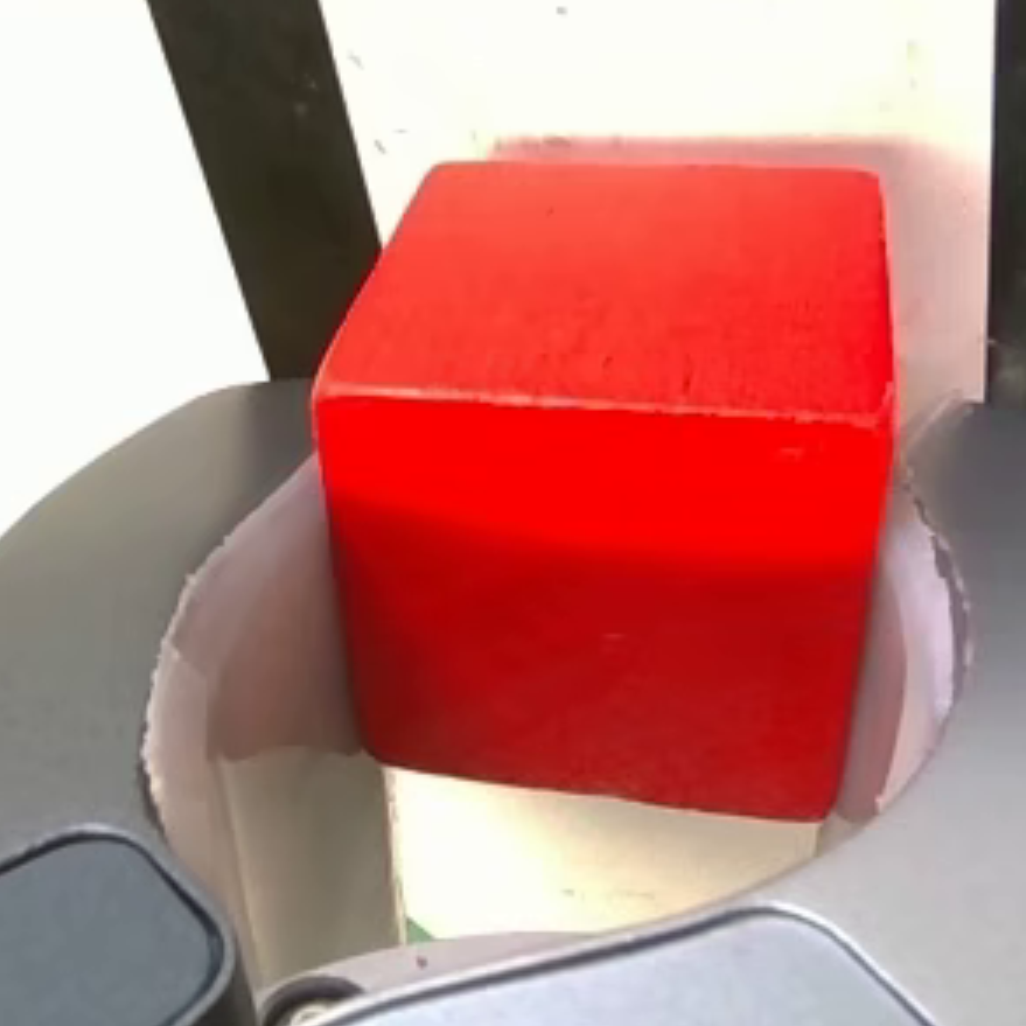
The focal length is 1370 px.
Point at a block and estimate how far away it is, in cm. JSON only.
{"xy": [621, 449], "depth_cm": 9.5}
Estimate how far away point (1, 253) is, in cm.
16.4
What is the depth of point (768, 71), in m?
0.13
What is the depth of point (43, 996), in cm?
6.6
